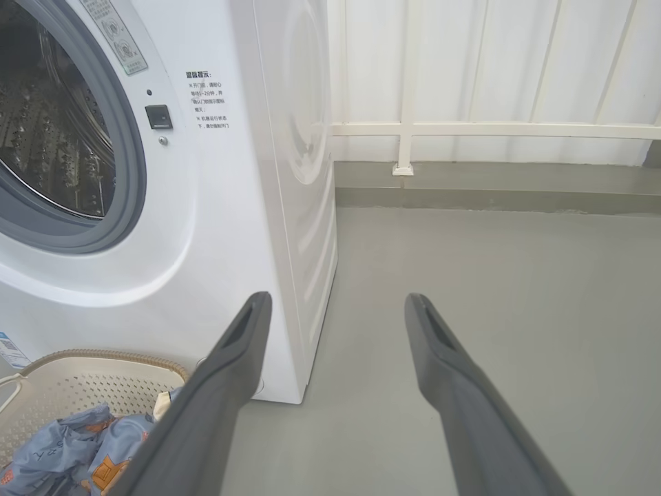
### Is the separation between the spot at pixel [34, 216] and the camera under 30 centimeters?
no

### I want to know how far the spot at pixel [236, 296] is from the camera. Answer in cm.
The range from the camera to the spot at pixel [236, 296] is 41.6 centimeters.

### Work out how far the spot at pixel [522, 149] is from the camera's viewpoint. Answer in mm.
Relative to the camera, the spot at pixel [522, 149] sits at a depth of 1235 millimeters.

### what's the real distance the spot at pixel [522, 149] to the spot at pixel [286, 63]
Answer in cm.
From the spot at pixel [522, 149] to the spot at pixel [286, 63] it is 112.4 centimeters.

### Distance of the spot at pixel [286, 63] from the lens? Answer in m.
Measured from the camera, the spot at pixel [286, 63] is 0.395 meters away.

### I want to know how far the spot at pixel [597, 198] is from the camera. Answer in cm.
The spot at pixel [597, 198] has a depth from the camera of 102.0 centimeters.

